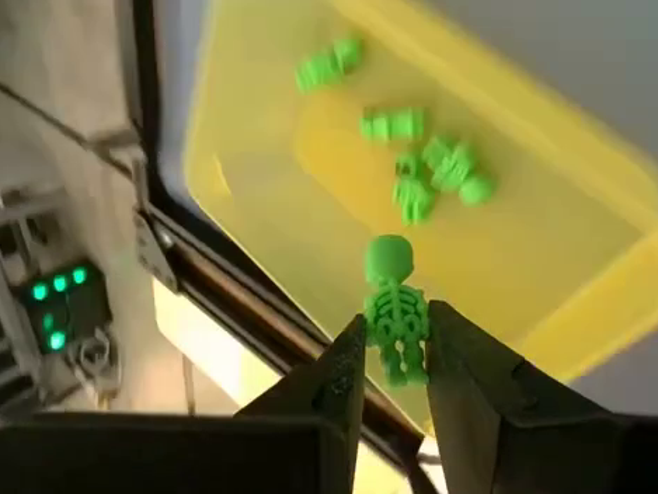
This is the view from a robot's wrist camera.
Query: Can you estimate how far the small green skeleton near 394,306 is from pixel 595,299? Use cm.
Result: 12.7 cm
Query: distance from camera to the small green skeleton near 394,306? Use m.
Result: 0.096 m
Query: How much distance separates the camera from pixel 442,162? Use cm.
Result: 20.0 cm
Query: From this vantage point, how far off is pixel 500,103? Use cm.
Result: 18.4 cm
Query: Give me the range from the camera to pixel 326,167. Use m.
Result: 0.259 m
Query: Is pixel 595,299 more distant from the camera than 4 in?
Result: yep
